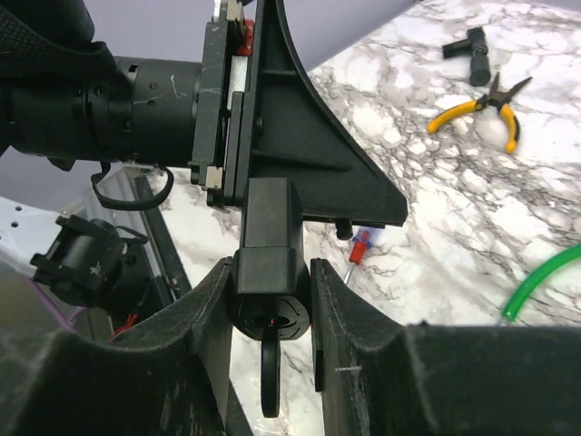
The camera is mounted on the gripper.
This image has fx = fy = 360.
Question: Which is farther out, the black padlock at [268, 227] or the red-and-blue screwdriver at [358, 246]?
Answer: the red-and-blue screwdriver

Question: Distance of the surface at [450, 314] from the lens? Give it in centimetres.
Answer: 35 cm

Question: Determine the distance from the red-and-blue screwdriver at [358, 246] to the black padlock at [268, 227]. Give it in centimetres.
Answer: 30 cm

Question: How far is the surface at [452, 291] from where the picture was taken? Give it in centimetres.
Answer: 37 cm

